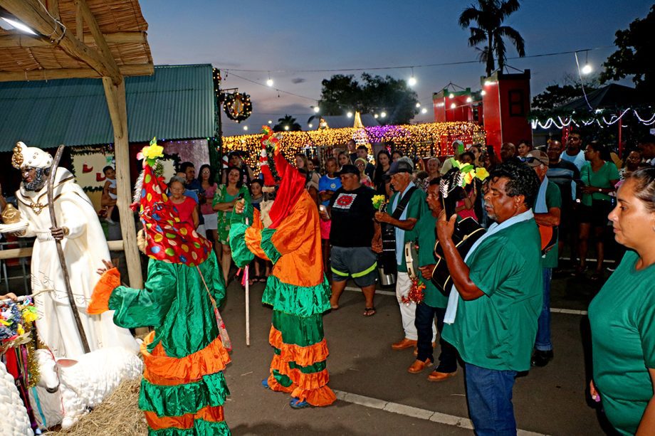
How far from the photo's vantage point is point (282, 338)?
4434 millimetres

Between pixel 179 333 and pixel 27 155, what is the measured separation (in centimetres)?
248

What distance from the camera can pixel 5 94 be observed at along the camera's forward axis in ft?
49.0

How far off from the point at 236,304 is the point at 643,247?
20.5 ft

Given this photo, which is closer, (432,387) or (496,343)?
(496,343)

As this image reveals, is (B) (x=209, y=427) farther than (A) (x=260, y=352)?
No

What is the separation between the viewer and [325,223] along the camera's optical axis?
7.91m

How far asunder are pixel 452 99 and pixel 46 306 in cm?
3605

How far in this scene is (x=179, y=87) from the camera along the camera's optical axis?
591 inches

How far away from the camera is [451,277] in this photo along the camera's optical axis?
2.83m

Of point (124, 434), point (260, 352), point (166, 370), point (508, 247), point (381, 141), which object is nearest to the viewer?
point (508, 247)

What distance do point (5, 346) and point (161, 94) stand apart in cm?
1313

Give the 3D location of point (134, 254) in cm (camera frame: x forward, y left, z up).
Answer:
(486, 203, -39)

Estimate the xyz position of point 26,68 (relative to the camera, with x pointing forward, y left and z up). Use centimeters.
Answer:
(471, 306, 152)

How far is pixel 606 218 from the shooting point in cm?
769

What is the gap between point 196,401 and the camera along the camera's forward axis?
324cm

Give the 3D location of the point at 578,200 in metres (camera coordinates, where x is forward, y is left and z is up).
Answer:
(7.82, -4.23, 0.29)

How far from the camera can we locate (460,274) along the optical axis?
8.68ft

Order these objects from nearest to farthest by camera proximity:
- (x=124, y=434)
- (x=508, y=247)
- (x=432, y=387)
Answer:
(x=508, y=247) < (x=124, y=434) < (x=432, y=387)

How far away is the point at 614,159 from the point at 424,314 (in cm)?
863

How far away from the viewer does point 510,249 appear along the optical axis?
8.52 ft

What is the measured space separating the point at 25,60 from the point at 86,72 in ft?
1.79
